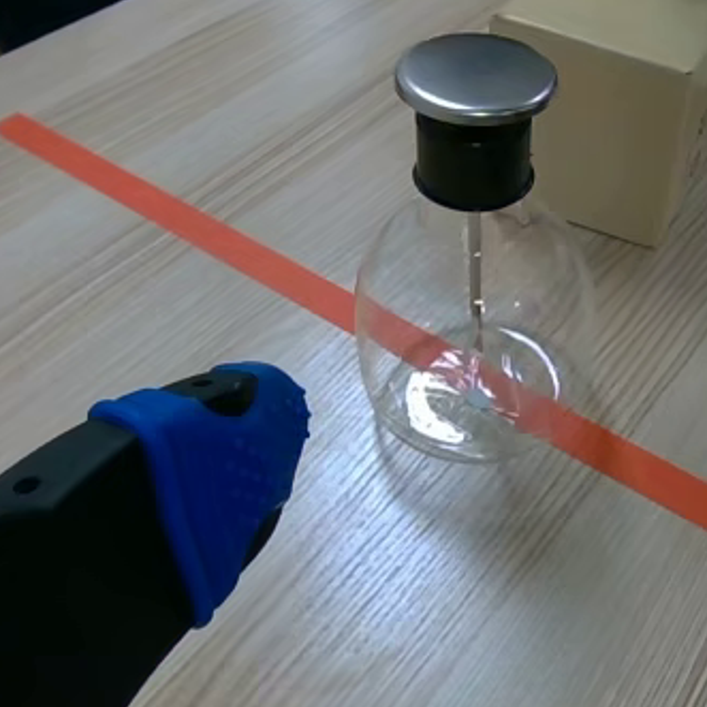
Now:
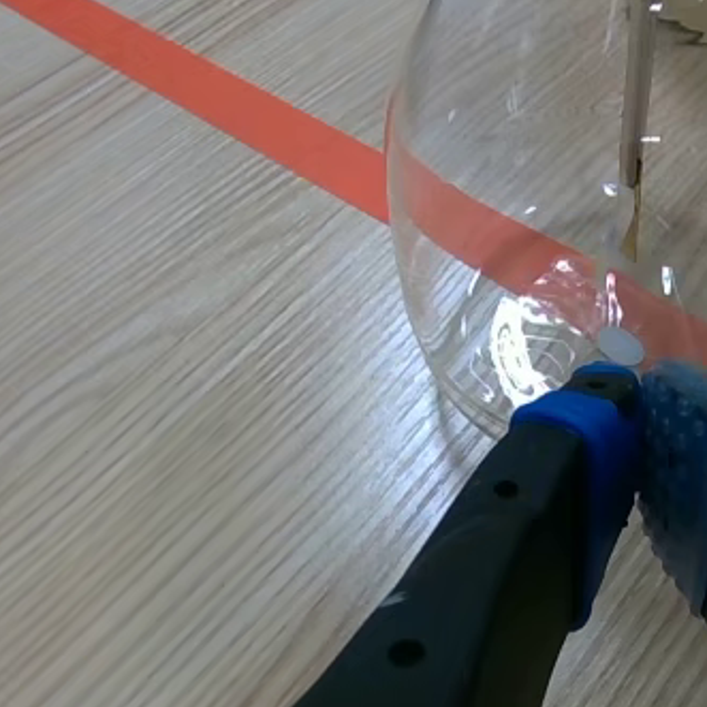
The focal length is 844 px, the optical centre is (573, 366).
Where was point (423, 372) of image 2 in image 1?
[370, 412]
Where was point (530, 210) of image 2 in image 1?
[428, 324]
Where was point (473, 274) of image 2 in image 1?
[396, 359]
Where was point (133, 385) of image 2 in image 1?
hidden
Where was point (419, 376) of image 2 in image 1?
[367, 415]
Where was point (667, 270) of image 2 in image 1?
[507, 356]
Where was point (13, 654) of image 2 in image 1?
hidden
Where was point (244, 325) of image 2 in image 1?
hidden
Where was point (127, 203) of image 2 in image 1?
[186, 317]
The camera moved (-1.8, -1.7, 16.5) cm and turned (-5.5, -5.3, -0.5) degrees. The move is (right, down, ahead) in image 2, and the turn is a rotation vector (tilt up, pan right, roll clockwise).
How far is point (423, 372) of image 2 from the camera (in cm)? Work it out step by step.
In image 1: (370, 412)
Lens distortion: small
Without the rotation = (370, 412) rotated by (5.5, 5.3, 0.5) degrees = (451, 329)
Parallax in y = 329 - 372 = -43 px
Pixels from centre = 329 - 366 = -37 px
Depth = (focal length × move down - pixels from centre × move ahead) / parallax = (844 × (-1.7) - (-37) × 16.5) / (-43) = (-1434.8 - (-610.5)) / (-43) = -824.3 / (-43) = 19.2 cm
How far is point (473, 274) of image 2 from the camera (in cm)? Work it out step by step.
In image 1: (396, 359)
Lens distortion: small
Without the rotation = (396, 359) rotated by (5.5, 5.3, 0.5) degrees = (476, 277)
Parallax in x = 476 - 473 = 3 px, too small to triangulate
Estimated depth ≈ 20.6 cm
